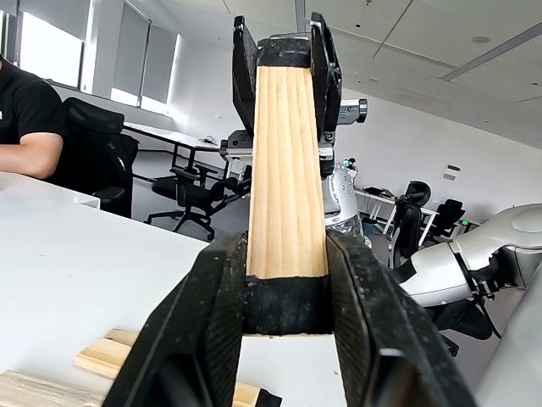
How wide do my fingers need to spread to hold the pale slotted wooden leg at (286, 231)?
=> Roughly 2.8cm
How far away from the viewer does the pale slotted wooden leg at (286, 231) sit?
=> Roughly 9.1cm
